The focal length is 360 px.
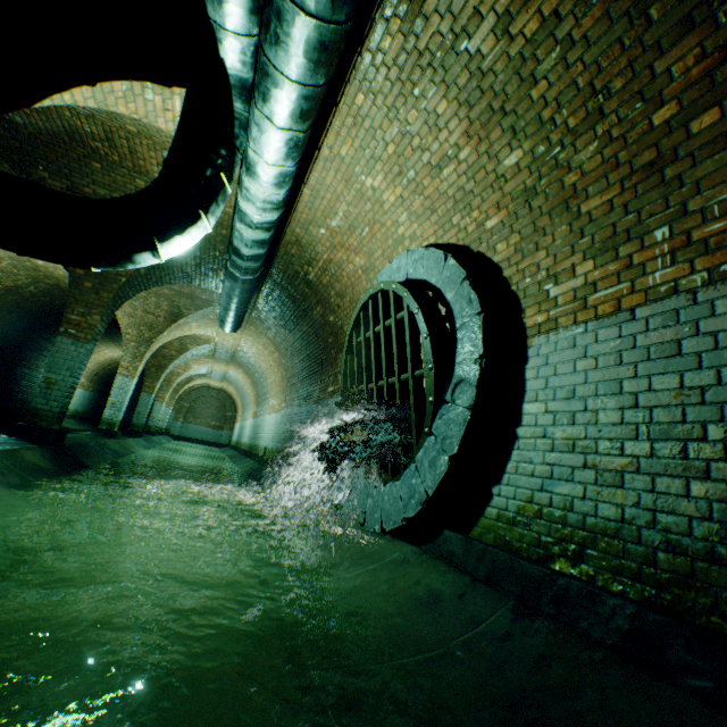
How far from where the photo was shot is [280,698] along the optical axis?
67.9 inches

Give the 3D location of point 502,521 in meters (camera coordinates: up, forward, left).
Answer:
(-1.21, 2.78, -1.07)

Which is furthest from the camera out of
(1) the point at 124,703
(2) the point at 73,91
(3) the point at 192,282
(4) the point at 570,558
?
(3) the point at 192,282

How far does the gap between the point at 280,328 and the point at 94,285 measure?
480cm

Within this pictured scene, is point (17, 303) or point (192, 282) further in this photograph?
point (17, 303)

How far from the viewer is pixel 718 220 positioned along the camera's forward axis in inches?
77.4

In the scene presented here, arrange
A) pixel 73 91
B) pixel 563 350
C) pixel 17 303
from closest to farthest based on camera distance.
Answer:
pixel 563 350 → pixel 73 91 → pixel 17 303

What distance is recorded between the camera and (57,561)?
9.02ft

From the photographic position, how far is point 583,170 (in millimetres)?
2717

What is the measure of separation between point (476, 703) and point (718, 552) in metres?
1.29

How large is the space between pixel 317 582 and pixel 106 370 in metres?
27.4

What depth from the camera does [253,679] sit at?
182 cm

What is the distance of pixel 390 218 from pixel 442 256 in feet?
4.35

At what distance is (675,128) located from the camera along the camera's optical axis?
220 cm

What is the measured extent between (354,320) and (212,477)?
733 cm

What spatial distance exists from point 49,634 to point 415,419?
3009 mm

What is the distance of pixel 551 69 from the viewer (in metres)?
2.71

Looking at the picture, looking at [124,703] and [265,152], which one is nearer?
[124,703]

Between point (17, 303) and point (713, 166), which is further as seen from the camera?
point (17, 303)

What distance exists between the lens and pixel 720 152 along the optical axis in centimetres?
200

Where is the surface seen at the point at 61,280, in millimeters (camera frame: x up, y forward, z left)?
(2537, 11047, 9165)

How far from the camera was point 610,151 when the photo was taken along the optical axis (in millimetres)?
2535

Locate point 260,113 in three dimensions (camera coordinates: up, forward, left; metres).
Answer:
(2.24, 3.26, 0.92)
